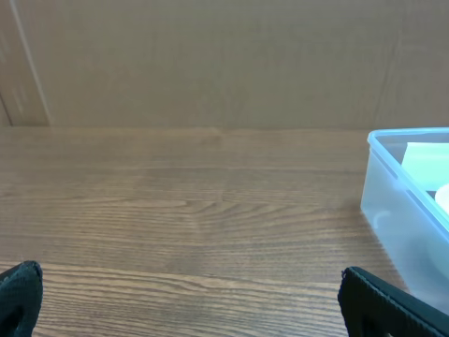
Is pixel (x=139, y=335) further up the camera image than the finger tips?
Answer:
No.
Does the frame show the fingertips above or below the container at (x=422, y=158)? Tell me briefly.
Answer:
The fingertips appear below the container at (x=422, y=158) in the frame.
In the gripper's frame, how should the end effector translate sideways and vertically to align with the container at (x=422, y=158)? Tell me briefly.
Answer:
It's 26 cm right and 7 cm down.
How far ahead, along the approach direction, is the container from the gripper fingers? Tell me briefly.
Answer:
The container: 24 cm.
